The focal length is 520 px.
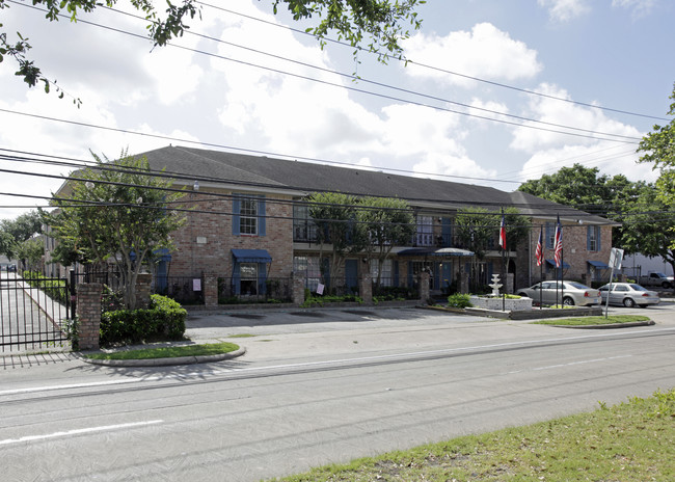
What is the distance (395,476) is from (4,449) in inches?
171

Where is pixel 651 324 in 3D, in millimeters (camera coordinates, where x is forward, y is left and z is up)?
(22297, -13466, -3584)

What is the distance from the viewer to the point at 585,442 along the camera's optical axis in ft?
18.0

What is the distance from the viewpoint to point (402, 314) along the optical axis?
81.0 ft

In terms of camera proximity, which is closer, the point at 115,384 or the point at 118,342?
the point at 115,384

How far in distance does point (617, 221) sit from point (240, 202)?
114 ft

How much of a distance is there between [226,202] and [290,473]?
70.2 ft

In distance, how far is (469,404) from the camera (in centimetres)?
793

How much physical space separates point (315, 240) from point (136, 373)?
19.7 m

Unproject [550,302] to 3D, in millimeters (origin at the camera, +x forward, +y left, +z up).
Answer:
(30156, -12373, -3582)

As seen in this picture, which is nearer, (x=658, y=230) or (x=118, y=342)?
(x=118, y=342)

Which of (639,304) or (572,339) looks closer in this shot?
(572,339)

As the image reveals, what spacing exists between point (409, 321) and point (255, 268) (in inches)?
343

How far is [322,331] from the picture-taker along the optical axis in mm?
18000

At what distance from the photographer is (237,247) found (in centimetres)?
2583

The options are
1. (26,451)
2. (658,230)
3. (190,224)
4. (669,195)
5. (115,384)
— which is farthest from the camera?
(658,230)

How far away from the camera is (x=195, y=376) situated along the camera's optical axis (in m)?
10.2

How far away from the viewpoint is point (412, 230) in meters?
31.0

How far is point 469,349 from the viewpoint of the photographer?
567 inches

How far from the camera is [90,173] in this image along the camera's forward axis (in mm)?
14922

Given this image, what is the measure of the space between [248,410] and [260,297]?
1854 cm

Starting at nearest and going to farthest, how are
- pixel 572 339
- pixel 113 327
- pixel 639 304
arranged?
pixel 113 327
pixel 572 339
pixel 639 304

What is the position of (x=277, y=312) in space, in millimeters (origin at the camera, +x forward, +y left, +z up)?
(23328, 2678, -3190)
